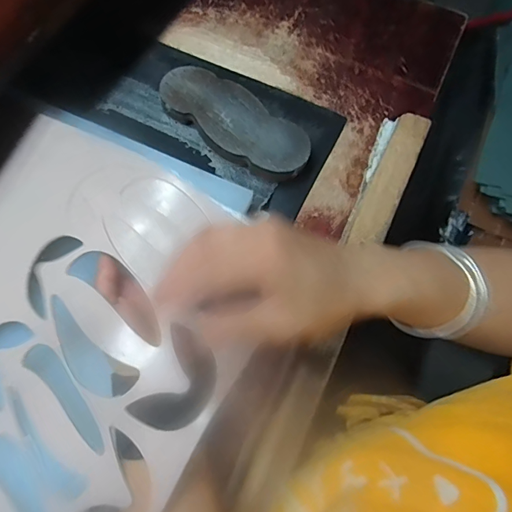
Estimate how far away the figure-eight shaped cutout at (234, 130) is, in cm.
45.4
